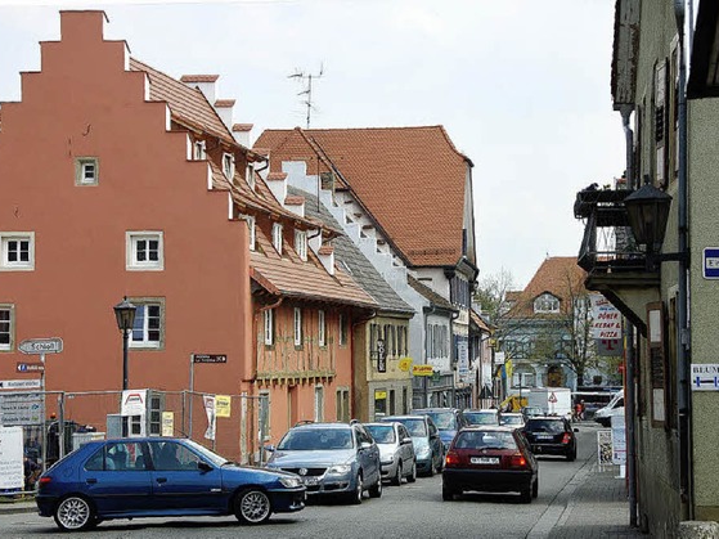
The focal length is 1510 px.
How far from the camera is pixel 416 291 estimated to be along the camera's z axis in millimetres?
67482

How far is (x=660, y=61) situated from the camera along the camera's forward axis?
17.6m

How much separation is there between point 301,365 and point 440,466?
553 cm

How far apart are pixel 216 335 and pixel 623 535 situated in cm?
2100

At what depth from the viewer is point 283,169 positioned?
64.1 metres

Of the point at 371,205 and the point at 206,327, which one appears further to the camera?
the point at 371,205

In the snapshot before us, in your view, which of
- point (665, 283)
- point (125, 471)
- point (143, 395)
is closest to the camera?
point (665, 283)

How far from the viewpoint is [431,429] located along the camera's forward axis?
43360 millimetres

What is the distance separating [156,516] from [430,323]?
4784cm

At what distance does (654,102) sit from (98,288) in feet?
82.6

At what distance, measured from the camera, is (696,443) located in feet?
47.2

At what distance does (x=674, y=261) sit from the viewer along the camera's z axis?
15.6 m

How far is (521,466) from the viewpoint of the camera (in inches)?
1173

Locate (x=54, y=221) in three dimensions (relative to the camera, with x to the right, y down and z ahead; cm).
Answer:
(-830, -130, 4113)

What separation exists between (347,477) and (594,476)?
557 inches

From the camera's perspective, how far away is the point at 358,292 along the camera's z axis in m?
54.0

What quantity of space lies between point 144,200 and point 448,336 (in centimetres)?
3723

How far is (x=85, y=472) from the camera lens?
22456 millimetres

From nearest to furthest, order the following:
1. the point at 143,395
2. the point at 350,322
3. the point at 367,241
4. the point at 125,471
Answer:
1. the point at 125,471
2. the point at 143,395
3. the point at 350,322
4. the point at 367,241

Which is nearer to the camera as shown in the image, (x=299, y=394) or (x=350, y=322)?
(x=299, y=394)

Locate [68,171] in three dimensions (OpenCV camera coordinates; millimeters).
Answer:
(-7887, -2652, 40972)

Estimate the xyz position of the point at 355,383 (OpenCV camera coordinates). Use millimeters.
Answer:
(-142, 4214, 55503)

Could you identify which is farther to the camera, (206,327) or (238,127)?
(238,127)
